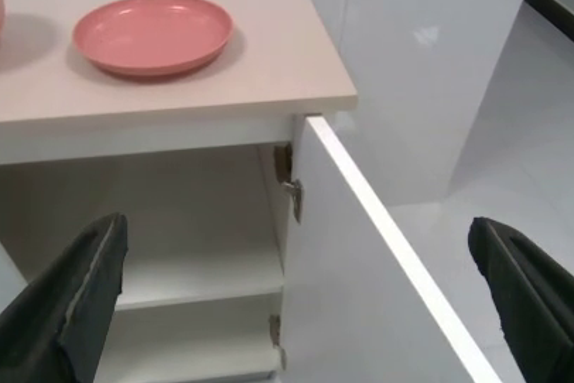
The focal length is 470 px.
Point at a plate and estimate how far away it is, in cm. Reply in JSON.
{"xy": [153, 33], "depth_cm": 52.9}
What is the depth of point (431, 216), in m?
1.454
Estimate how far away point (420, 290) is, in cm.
34.5
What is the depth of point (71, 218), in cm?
84.3
